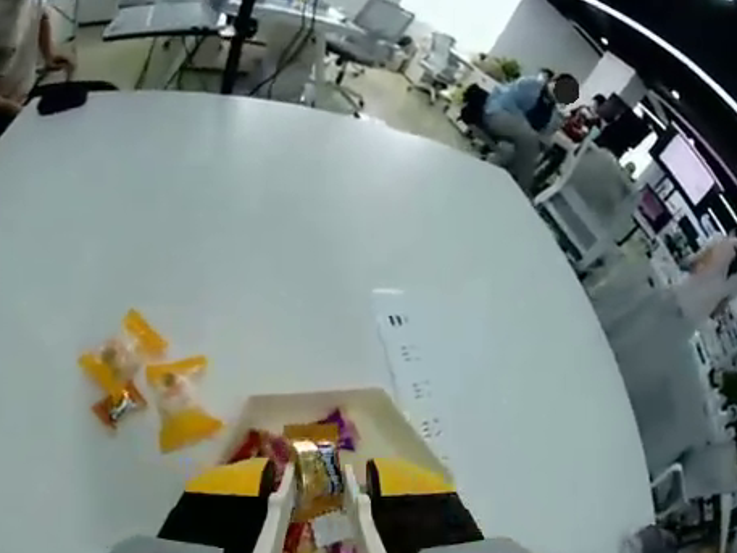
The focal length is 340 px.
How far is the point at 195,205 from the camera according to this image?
35.9 cm

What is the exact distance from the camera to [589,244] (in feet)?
5.133

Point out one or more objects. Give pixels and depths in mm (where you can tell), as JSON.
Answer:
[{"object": "white power strip", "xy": [405, 368], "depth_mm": 351}, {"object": "white round table", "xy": [202, 210], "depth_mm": 359}, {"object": "person", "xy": [16, 16]}, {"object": "cream container", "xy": [400, 445], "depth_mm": 277}, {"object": "small gold-brown snack packet", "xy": [316, 471], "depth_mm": 109}]

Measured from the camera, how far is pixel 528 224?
746 millimetres

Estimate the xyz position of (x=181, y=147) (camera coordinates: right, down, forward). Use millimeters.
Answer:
(-258, -191, 410)

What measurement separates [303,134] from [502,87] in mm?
2139

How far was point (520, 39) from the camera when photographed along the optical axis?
12.726ft

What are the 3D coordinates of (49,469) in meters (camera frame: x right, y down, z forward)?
(-0.236, 0.145, 0.139)

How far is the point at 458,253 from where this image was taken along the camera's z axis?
527 millimetres

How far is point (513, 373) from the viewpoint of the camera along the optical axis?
0.424m

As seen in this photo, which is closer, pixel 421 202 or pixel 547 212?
pixel 421 202

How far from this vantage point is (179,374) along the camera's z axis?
0.229 m

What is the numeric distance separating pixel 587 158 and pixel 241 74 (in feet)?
8.317

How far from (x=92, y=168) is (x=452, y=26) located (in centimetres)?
505.6

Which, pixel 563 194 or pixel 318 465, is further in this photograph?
pixel 563 194

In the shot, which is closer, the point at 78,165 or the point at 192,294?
the point at 192,294

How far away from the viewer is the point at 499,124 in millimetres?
1975

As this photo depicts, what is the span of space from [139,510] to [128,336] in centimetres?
14.2
